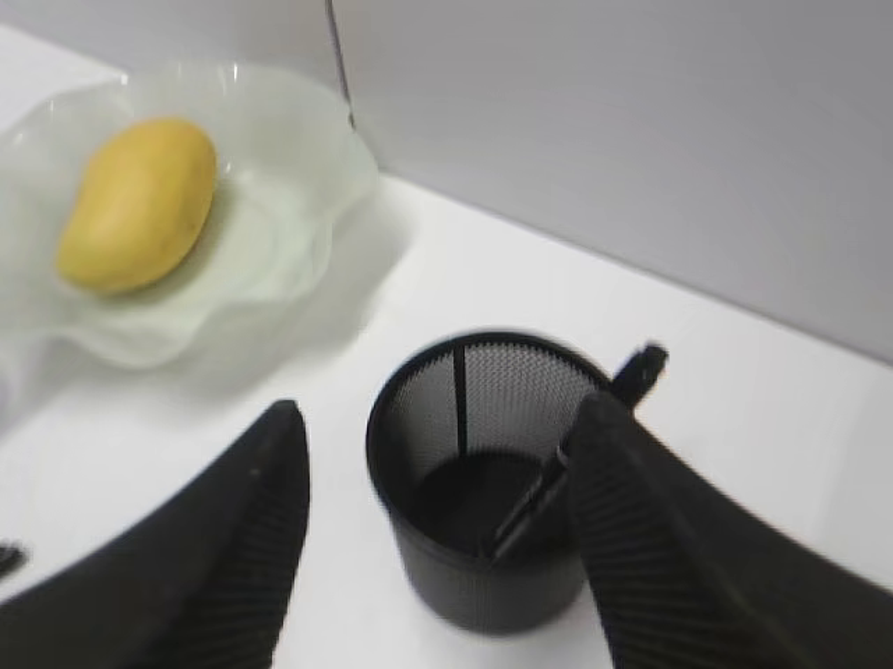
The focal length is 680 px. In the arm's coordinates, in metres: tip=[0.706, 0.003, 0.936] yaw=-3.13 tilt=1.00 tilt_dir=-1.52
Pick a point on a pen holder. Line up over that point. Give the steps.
Pen holder: at (469, 418)
Where the gripper would land: (458, 569)
Gap right in the image ≈ 0.005 m
Gap up in the image ≈ 0.067 m
Image right, in the arm's axes = (cos(yaw), sin(yaw)) = (cos(-3.13), sin(-3.13)) = (-1.000, -0.012)
Image up, in the arm's axes = (-sin(yaw), cos(yaw)) = (0.012, -1.000)
Move = gap right × image right + gap up × image up = 0.005 × (-1.000, -0.012) + 0.067 × (0.012, -1.000) = (-0.004, -0.067) m
New position = tip + move = (0.706, 0.003) + (-0.004, -0.067) = (0.702, -0.064) m
Distance to move = √((-0.004)² + (-0.067)²) = 0.067 m
Lined up before moving (within 0.02 m)? 0.067 ≥ 0.02, so no
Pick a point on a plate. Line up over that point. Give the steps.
Plate: at (296, 166)
Where the gripper would land: (458, 569)
Gap right in the image ≈ -0.087 m
Gap up in the image ≈ 0.234 m
Image right, in the arm's axes = (cos(yaw), sin(yaw)) = (cos(-3.13), sin(-3.13)) = (-1.000, -0.012)
Image up, in the arm's axes = (-sin(yaw), cos(yaw)) = (0.012, -1.000)
Move = gap right × image right + gap up × image up = -0.087 × (-1.000, -0.012) + 0.234 × (0.012, -1.000) = (0.090, -0.233) m
New position = tip + move = (0.706, 0.003) + (0.090, -0.233) = (0.796, -0.230) m
Distance to move = √(0.090² + (-0.233)²) = 0.250 m
Lined up before moving (within 0.02 m)? 0.250 ≥ 0.02, so no
